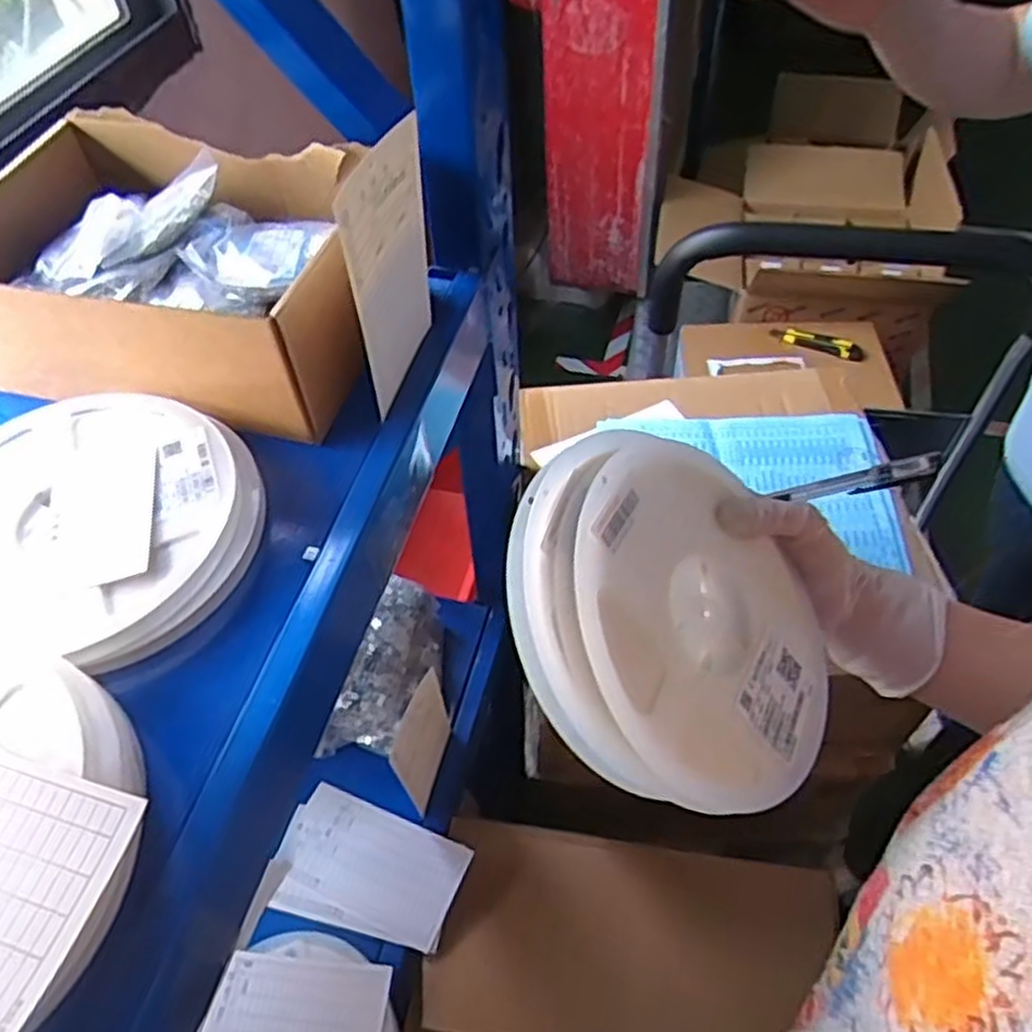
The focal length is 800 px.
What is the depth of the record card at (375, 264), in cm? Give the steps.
Edges: (373, 145), (393, 403)
Actual size ≈ 15.0 cm
Apparent size = √((393 − 373)² + (403 − 145)²) = 259 px
Distance from the camera = focal length × actual size / apparent size = 800 × 15.0 / 259 = 46.3 cm
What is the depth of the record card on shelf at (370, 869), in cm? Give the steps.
Edges: (283, 839), (451, 906)
Actual size ≈ 16.9 cm
Apparent size = √((451 − 283)² + (906 − 839)²) = 181 px
Distance from the camera = focal length × actual size / apparent size = 800 × 16.9 / 181 = 74.7 cm
